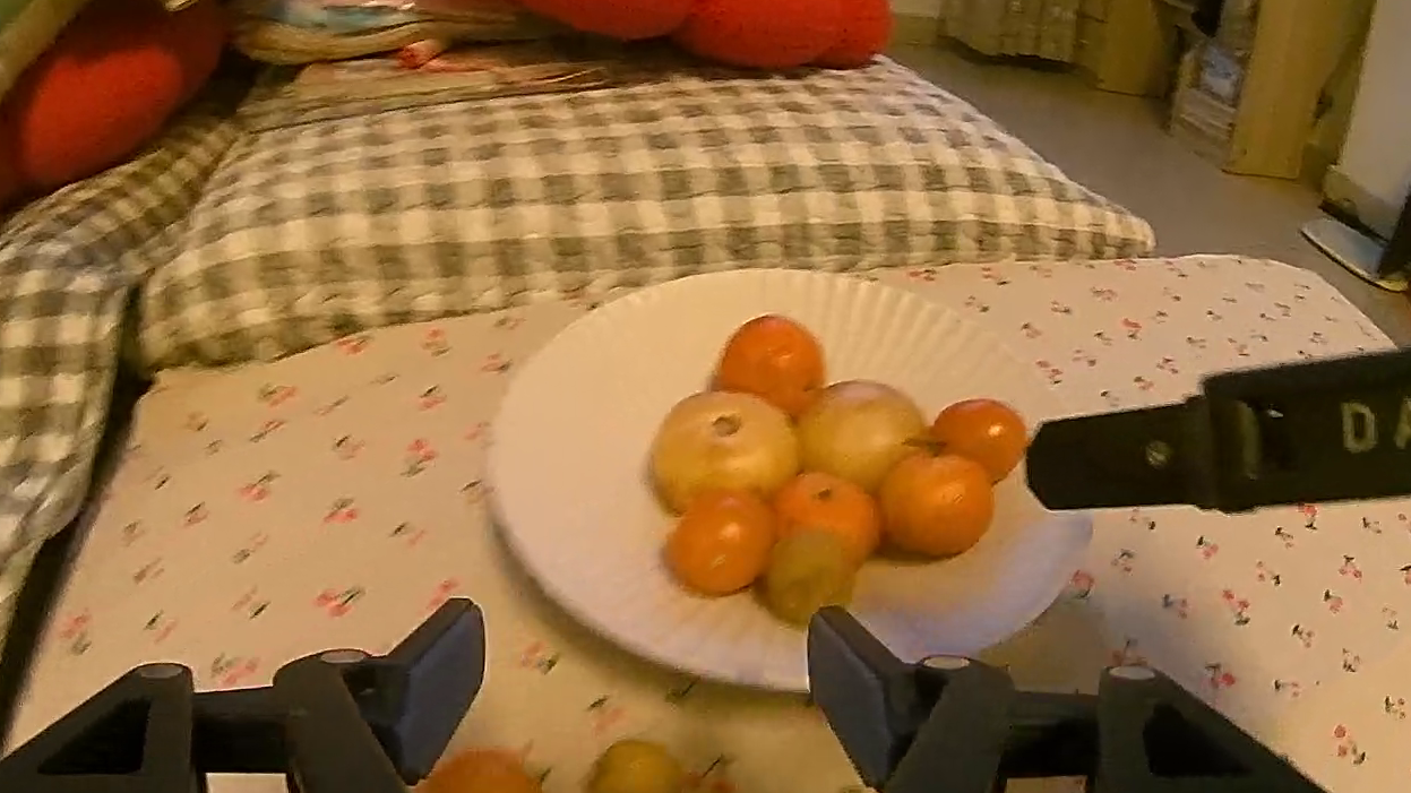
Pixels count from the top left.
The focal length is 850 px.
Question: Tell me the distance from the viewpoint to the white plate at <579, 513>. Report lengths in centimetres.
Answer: The white plate at <579, 513> sits about 27.8 centimetres away.

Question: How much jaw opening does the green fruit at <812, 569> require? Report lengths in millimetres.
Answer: I'd put it at 26 millimetres.

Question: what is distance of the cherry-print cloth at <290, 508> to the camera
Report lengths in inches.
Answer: About 12.6 inches.

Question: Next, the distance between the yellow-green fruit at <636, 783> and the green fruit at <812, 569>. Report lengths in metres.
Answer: The distance is about 0.078 metres.

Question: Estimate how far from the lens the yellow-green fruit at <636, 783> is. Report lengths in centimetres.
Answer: The depth is 21.4 centimetres.

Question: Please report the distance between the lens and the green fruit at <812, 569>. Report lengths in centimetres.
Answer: I'd estimate 23.6 centimetres.

